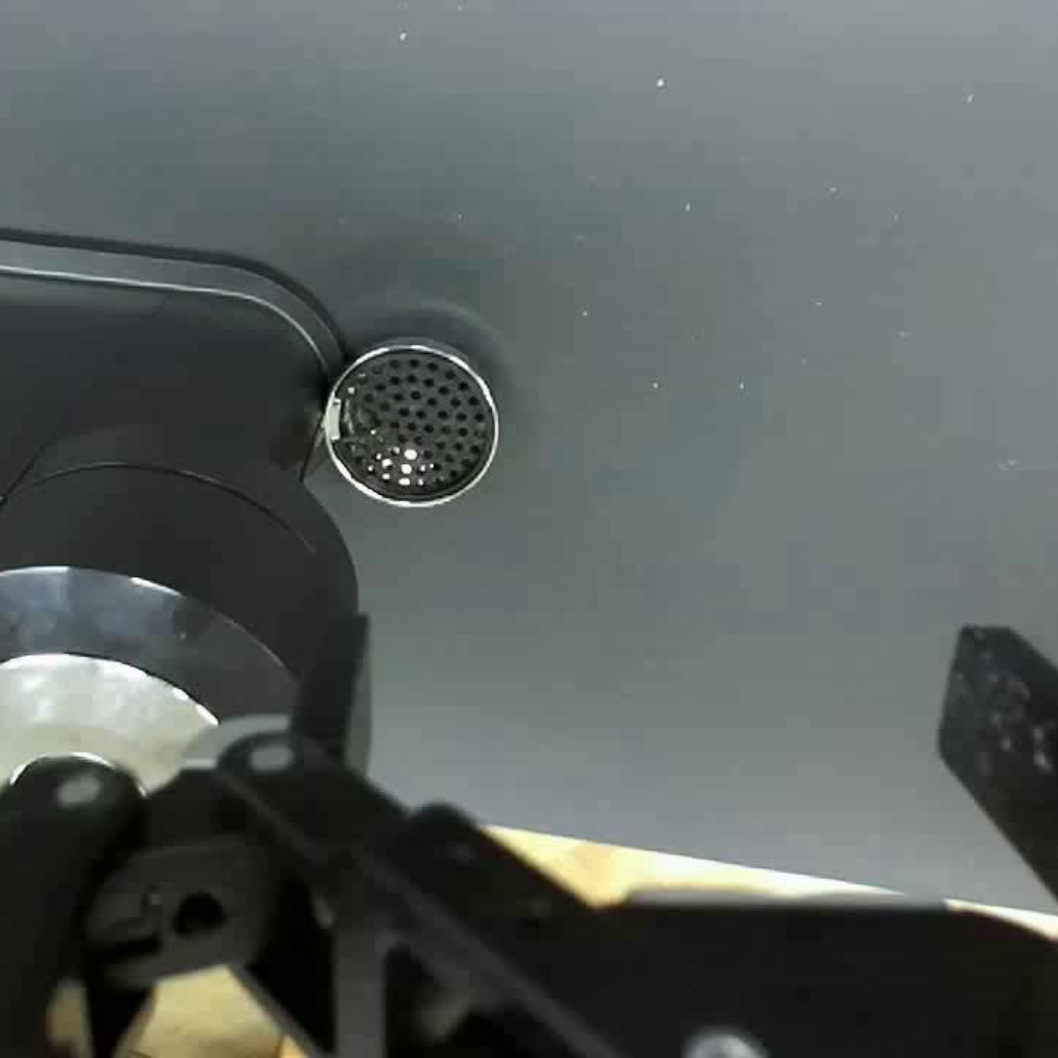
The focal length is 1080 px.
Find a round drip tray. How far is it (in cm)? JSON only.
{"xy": [415, 423], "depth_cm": 55.4}
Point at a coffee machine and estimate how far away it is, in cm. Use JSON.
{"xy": [135, 369], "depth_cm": 46.4}
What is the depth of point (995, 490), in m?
0.583
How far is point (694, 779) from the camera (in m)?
0.687
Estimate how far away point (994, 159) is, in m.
0.502
